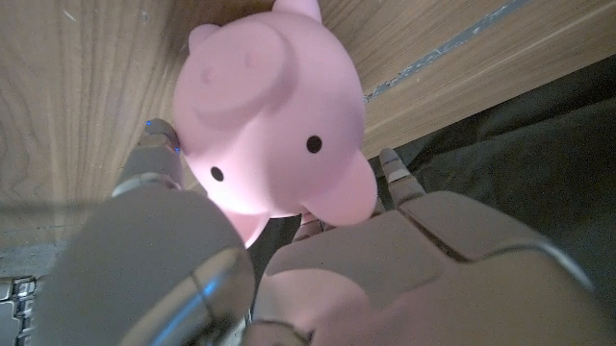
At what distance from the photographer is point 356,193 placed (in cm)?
10.7

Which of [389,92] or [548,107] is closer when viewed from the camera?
[389,92]

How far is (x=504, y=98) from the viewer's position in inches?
14.45

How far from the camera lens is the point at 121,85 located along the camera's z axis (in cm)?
16.1

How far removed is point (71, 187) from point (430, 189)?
61.4 centimetres

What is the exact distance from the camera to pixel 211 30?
0.13m

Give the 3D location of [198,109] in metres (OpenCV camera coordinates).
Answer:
(-0.048, -0.030, 0.099)

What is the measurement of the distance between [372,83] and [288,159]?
0.18m

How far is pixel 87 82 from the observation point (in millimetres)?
152

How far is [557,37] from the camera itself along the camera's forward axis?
237mm

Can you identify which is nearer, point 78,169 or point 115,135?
point 115,135

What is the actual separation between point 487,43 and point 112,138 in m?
0.39

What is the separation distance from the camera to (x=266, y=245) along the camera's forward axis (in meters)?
0.82

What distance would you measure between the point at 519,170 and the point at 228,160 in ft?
1.58

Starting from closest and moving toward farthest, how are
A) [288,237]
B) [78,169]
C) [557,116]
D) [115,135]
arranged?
[115,135] < [78,169] < [557,116] < [288,237]

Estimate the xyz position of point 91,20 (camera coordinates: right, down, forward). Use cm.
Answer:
(-11.6, -8.0, 11.7)

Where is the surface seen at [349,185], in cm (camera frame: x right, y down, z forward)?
(2.3, 0.3, 10.8)

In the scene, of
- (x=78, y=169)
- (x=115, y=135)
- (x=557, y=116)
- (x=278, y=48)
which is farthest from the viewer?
(x=557, y=116)

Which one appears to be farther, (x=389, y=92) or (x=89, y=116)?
(x=389, y=92)

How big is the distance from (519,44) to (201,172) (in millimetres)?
336

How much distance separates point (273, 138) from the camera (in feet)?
0.31

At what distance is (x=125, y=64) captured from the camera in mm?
147

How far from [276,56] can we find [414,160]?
467 millimetres
